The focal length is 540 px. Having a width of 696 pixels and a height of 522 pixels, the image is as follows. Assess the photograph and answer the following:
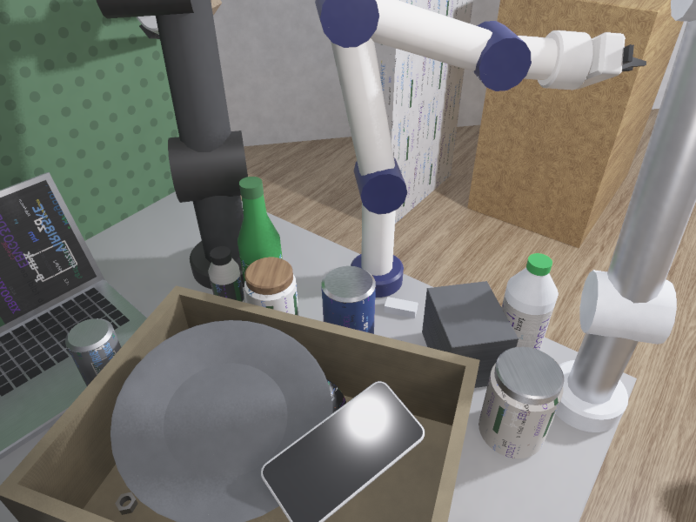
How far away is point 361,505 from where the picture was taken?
23.67 inches

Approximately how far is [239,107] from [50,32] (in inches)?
78.40

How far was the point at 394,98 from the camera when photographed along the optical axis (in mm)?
1916

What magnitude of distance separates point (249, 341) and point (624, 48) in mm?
580

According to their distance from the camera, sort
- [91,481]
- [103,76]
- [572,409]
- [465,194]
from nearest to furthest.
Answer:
[91,481]
[572,409]
[103,76]
[465,194]

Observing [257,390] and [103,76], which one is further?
[103,76]

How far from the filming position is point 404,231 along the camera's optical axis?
227.7 centimetres

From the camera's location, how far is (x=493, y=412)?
0.619 meters

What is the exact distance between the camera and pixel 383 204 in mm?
757

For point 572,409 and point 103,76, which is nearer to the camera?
point 572,409

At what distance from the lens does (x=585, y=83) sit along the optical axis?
714mm

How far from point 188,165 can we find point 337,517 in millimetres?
493

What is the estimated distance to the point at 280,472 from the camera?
525 millimetres

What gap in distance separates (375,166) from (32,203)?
514 millimetres

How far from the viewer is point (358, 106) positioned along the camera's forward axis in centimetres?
67.4

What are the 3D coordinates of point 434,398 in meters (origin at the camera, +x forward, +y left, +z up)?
(0.657, -0.106, -0.168)

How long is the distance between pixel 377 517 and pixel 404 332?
0.926 feet

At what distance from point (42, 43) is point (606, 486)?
157.4cm

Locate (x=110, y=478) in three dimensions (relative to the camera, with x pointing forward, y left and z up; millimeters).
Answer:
(628, 278, -255)

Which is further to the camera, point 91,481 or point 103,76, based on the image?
point 103,76

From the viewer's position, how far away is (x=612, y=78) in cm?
177.5

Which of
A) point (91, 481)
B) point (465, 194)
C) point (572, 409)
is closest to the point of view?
point (91, 481)

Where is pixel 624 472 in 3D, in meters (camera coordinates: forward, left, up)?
(1.433, -0.736, -0.564)
